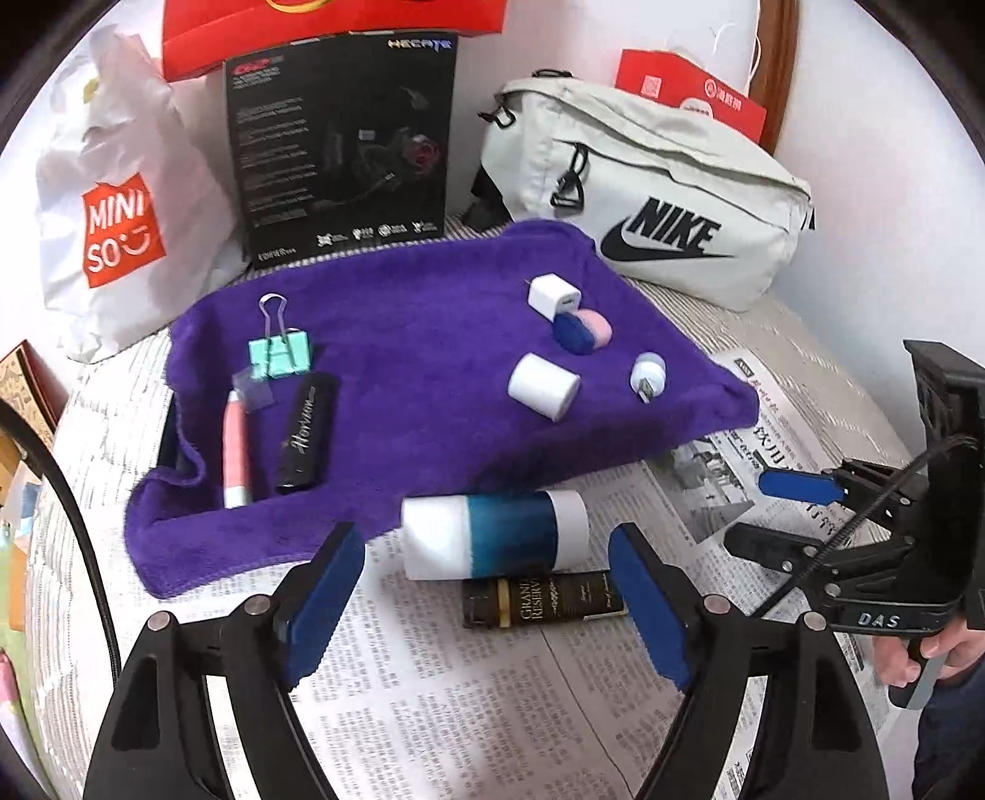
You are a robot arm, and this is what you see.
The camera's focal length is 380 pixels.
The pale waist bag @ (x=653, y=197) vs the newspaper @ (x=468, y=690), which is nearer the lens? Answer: The newspaper is closest.
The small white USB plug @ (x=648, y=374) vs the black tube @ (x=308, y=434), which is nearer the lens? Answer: The black tube is closest.
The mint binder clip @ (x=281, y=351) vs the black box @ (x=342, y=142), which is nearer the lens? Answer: The mint binder clip is closest.
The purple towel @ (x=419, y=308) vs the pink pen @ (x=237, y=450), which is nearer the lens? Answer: The pink pen is closest.
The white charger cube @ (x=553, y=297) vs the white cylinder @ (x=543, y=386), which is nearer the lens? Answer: The white cylinder is closest.
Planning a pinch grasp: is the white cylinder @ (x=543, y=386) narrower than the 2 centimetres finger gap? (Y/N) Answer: N
